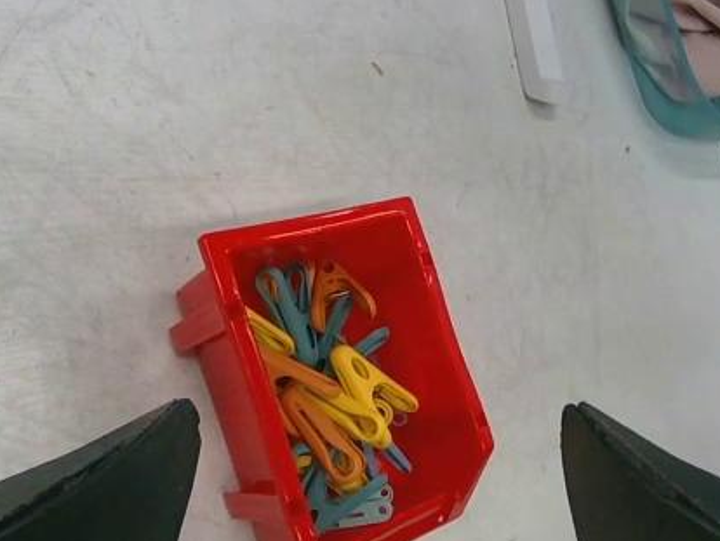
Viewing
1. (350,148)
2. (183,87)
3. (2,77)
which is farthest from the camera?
(350,148)

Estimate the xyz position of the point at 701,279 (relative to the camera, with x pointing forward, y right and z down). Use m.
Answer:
(0.630, 0.325, 0.008)

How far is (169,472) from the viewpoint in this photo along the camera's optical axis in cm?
13.0

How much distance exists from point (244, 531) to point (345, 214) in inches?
6.77

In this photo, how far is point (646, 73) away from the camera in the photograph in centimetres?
63.8

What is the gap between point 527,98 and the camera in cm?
55.8

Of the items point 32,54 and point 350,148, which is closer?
point 32,54

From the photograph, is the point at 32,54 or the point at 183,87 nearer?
the point at 32,54

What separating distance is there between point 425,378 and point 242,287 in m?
0.11

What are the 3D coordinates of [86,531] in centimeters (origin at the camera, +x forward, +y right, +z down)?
(9.7, -3.9, 3.7)

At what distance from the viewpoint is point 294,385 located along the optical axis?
35.3 cm

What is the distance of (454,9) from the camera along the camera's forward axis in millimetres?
539

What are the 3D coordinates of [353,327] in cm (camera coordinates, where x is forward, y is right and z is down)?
(39.5, -0.3, 3.3)

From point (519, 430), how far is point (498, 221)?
15.3cm

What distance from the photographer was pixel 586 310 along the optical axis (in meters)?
0.53

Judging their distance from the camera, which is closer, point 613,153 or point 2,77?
point 2,77

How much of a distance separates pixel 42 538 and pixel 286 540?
234 mm

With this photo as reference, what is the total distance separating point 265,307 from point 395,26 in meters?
0.25

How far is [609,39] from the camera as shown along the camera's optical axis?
0.64m

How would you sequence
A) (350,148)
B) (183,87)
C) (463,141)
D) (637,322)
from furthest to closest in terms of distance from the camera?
(637,322), (463,141), (350,148), (183,87)

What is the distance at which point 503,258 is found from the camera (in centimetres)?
49.9

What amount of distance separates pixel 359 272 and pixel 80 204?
0.484 ft

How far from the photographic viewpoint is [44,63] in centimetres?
36.6
